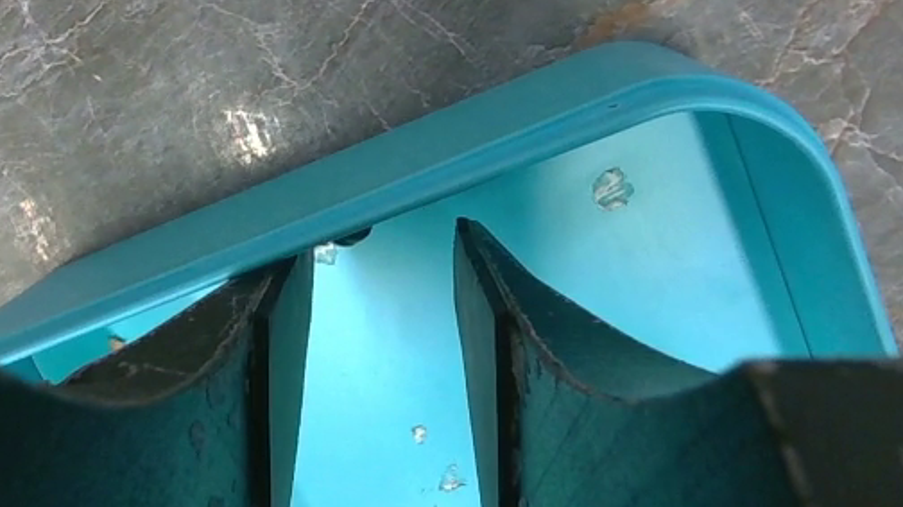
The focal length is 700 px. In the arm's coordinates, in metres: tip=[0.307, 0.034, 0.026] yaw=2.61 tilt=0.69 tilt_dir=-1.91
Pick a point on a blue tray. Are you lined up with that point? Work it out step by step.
Blue tray: pixel (651, 185)
Going straight down, the gripper lands at: (390, 216)
Offset right in the image ≈ 0.058 m
Offset up in the image ≈ 0.010 m
Image right, in the arm's axes = (cos(yaw), sin(yaw)) = (cos(2.61), sin(2.61)) = (-0.862, 0.507)
Image up, in the arm's axes = (-sin(yaw), cos(yaw)) = (-0.507, -0.862)
Move = offset right × image right + offset up × image up = 0.058 × (-0.862, 0.507) + 0.010 × (-0.507, -0.862) = (-0.055, 0.021) m
Target = tip + move = (0.307, 0.034) + (-0.055, 0.021) = (0.252, 0.055) m
Length of the move = √((-0.055)² + 0.021²) = 0.059 m
Lined up (within 0.02 m)? 0.059 ≥ 0.02, so no
